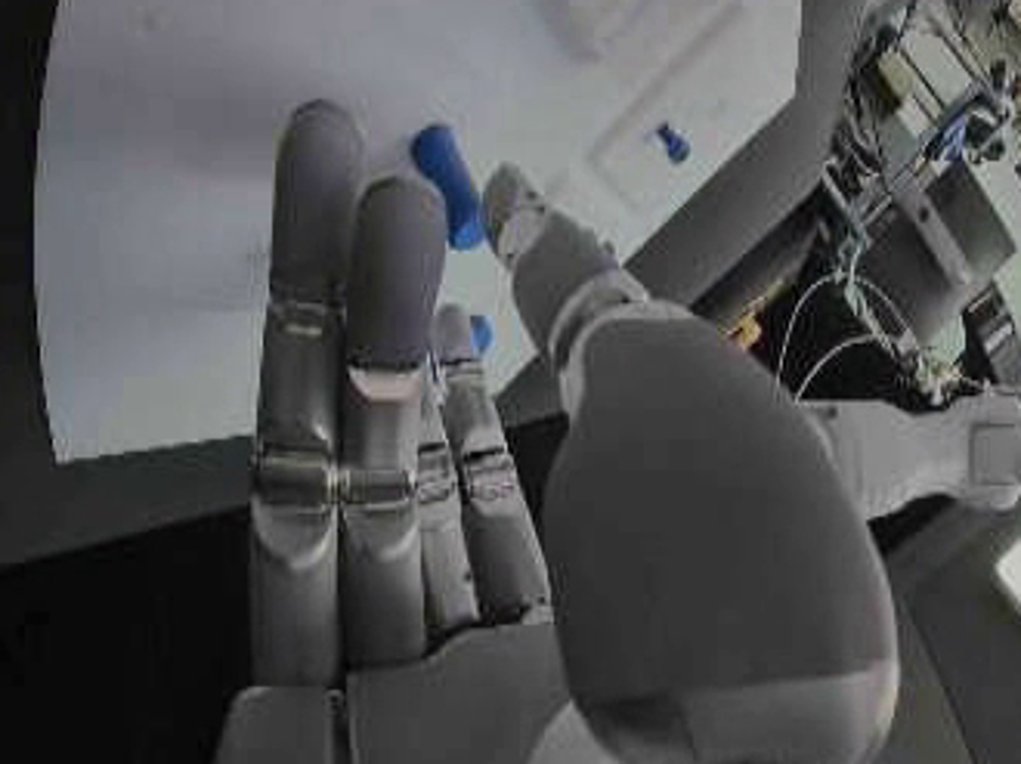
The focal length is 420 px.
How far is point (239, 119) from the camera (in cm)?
9.3
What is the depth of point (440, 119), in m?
0.144
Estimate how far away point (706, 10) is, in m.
0.174
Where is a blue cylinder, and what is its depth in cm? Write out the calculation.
Pixel: (437, 153)
Opposite edges: (427, 131), (476, 245)
Span in pixels = sqrt((476 - 427)**2 + (245 - 131)**2) = 124 px
Real span ~ 4.1 cm
Depth = focal length * real span / span in pixels = 420 * 4.1 / 124 = 13.9 cm
